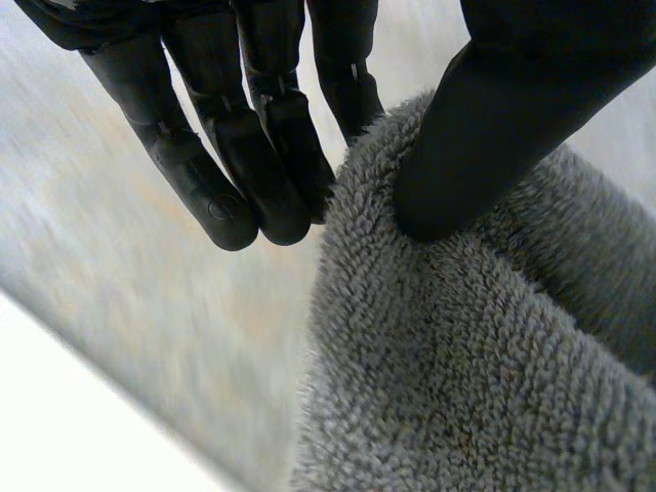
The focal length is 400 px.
Say the depth of the spot at <64, 358>.
About 522mm.
In three-dimensional space, how far apart are the spot at <19, 125> and the spot at <64, 358>?
roughly 324mm
Say the depth of the spot at <111, 248>.
About 531mm from the camera.
